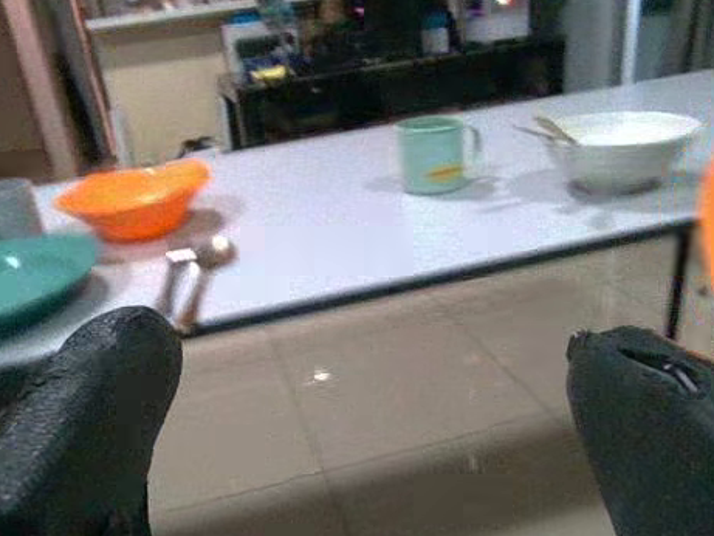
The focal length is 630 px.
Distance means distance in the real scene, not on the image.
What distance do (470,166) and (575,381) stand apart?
75.0 centimetres

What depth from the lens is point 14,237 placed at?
645 millimetres

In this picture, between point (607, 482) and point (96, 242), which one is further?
point (96, 242)

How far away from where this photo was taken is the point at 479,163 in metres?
0.83

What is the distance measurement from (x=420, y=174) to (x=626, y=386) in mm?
661

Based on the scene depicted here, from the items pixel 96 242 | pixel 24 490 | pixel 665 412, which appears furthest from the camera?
pixel 96 242

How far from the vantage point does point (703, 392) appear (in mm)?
73

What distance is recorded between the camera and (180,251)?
604 millimetres

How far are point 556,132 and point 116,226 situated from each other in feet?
1.58

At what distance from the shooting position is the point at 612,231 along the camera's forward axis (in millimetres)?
583

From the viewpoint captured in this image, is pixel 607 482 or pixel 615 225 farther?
pixel 615 225

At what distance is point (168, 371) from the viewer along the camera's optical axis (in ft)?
0.31

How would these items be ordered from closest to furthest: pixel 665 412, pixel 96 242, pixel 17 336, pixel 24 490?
1. pixel 24 490
2. pixel 665 412
3. pixel 17 336
4. pixel 96 242

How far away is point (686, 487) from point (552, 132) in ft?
2.22

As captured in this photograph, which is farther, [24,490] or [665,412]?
[665,412]

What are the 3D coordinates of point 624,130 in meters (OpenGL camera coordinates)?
(0.309, 0.158, -0.753)

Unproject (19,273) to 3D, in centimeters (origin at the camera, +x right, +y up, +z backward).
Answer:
(-32.6, -0.5, -58.6)

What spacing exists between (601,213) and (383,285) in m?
0.25

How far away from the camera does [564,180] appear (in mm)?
731

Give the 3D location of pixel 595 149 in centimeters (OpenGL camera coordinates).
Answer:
(23.7, 11.7, -64.6)

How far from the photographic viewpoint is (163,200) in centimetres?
65.7

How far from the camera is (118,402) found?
7.3 centimetres

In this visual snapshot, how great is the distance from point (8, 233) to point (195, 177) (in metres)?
0.21
